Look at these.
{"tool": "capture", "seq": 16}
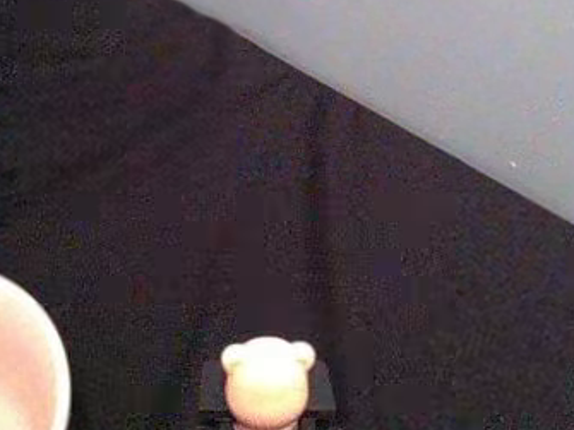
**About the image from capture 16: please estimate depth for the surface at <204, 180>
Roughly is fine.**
16 inches

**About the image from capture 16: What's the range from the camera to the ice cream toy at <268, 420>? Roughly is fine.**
6 inches

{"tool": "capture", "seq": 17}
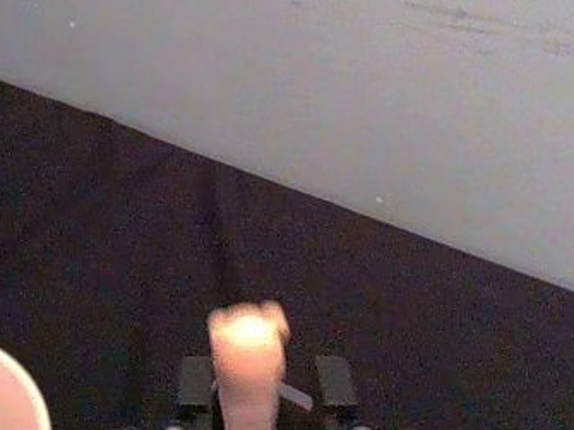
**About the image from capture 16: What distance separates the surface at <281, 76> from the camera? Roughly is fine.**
20 inches

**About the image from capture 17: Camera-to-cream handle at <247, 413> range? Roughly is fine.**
6 inches

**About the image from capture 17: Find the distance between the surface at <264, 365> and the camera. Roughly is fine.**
6 inches

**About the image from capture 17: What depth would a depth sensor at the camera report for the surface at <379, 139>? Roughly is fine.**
19 inches

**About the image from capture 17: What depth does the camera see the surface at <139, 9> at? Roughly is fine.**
20 inches

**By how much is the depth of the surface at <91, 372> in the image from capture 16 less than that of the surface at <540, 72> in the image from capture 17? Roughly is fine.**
4 inches

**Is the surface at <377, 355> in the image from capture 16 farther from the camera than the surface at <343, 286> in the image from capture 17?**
no

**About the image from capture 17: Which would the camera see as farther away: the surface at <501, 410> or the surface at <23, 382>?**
the surface at <501, 410>

